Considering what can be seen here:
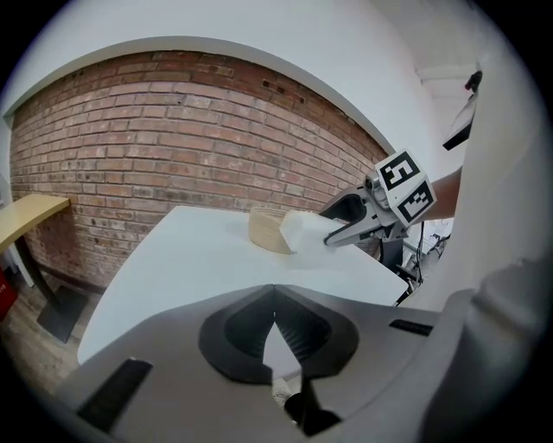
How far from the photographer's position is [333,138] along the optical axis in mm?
659

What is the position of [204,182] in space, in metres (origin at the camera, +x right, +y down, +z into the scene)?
(-0.315, -0.174, 0.517)

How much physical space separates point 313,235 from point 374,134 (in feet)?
3.186

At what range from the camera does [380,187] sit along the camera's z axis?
0.563 ft

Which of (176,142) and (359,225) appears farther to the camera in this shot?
(176,142)

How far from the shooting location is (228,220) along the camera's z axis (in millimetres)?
497

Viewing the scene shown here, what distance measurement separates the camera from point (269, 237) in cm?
35.9

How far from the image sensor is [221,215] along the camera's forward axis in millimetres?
523

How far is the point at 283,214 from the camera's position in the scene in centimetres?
48.2

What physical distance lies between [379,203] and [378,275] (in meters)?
0.348

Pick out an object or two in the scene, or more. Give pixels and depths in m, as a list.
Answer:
- container (266, 229): 0.357 m
- packet (302, 231): 0.209 m

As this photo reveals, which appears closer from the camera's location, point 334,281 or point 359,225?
point 359,225

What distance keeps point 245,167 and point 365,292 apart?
635mm

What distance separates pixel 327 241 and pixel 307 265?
15.9cm

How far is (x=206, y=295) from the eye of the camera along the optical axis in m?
0.188

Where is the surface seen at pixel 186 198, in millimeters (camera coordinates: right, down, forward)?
(-401, -103, 510)

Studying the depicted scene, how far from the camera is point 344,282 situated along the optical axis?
305 millimetres
